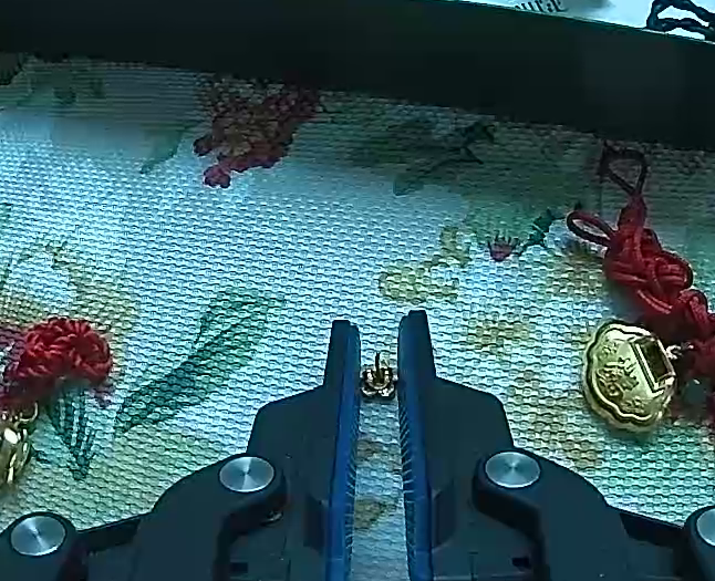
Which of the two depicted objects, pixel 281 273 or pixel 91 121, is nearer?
pixel 281 273

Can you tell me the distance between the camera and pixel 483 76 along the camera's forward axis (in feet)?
0.45

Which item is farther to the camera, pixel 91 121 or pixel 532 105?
pixel 91 121

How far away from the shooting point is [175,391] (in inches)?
5.39

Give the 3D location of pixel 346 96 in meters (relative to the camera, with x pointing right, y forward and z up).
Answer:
(-0.003, 0.161, 0.047)

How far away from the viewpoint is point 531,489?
75mm

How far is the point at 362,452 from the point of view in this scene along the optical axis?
0.13 metres

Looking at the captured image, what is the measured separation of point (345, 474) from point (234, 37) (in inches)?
4.32

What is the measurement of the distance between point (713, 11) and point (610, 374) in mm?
93

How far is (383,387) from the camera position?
0.428 feet

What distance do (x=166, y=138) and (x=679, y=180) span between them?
0.405ft

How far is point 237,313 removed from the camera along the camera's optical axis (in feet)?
0.47

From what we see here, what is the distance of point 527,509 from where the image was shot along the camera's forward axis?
7.3 centimetres

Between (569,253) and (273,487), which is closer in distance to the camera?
(273,487)

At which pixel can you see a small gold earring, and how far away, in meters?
(377, 380), 0.132 meters

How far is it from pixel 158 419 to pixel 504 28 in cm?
10.4

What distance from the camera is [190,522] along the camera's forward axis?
0.07m

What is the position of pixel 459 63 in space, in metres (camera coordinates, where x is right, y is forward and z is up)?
(0.022, 0.137, 0.048)
